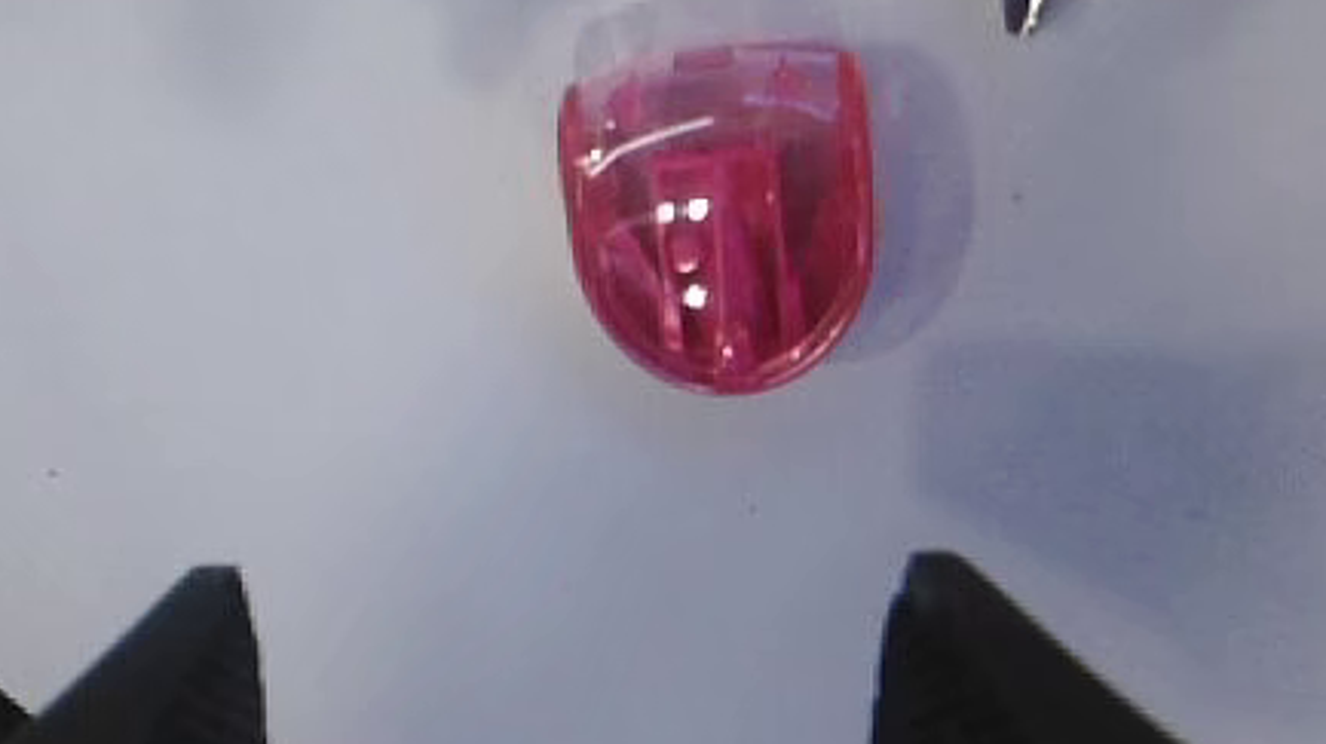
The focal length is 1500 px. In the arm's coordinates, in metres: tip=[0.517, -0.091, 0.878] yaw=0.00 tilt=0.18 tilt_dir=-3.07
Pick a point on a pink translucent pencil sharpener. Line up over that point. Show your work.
Pink translucent pencil sharpener: pixel (711, 160)
Where the gripper would land: (643, 272)
Gap right in the image ≈ 0.008 m
Gap up in the image ≈ 0.014 m
Image right, in the arm's axes = (cos(yaw), sin(yaw)) = (cos(0.00), sin(0.00)) = (1.000, 0.000)
Image up, in the arm's axes = (-sin(yaw), cos(yaw)) = (0.000, 1.000)
Move = gap right × image right + gap up × image up = 0.008 × (1.000, 0.000) + 0.014 × (0.000, 1.000) = (0.008, 0.014) m
Target = tip + move = (0.517, -0.091) + (0.008, 0.014) = (0.525, -0.077) m
Length of the move = √(0.008² + 0.014²) = 0.016 m
Lined up to begin with (within 0.02 m)? 0.016 < 0.02, so yes
